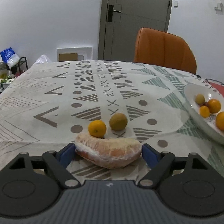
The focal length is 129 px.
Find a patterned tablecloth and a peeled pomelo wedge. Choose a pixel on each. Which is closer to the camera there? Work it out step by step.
Patterned tablecloth: at (45, 96), depth ≈ 23.7 cm
Peeled pomelo wedge: at (108, 152), depth ≈ 13.6 cm
Depths: 13.6 < 23.7
Closer to the camera: peeled pomelo wedge
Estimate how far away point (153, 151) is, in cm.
11.5
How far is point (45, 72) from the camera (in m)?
0.334
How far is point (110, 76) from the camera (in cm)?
32.1
